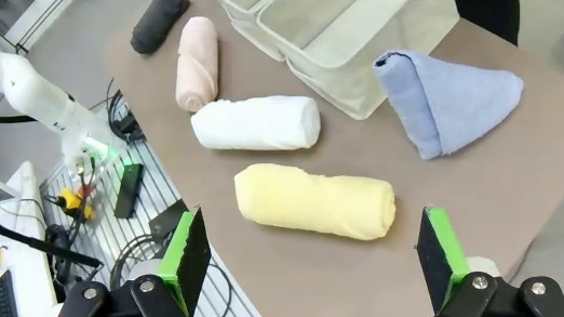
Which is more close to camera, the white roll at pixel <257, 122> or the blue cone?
the blue cone
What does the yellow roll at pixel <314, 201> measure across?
3.1 inches
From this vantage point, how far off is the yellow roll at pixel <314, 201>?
20.3 inches
